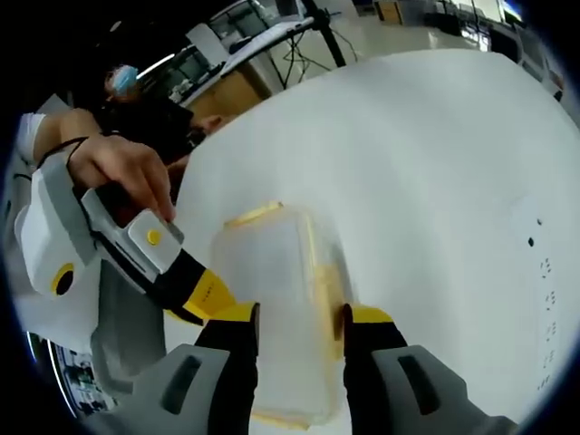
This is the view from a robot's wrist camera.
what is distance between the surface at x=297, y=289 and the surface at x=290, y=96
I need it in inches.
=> 15.9 inches
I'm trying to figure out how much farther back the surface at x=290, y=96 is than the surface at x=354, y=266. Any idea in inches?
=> 7.9 inches
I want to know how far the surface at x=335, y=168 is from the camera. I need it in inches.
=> 9.2 inches
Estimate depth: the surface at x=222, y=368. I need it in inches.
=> 1.8 inches
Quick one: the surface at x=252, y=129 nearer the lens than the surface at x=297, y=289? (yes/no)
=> no
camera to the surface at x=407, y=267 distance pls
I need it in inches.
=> 6.0 inches
